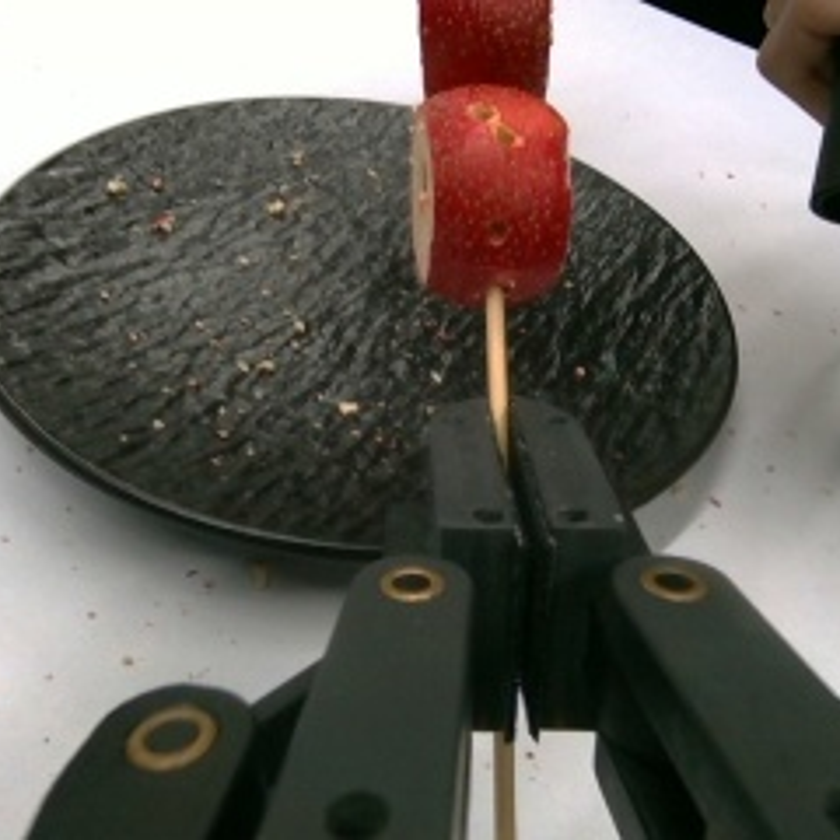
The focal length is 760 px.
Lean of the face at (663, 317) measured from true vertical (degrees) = 72
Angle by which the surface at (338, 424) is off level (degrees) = 7
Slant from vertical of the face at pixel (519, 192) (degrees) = 40
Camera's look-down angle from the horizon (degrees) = 44
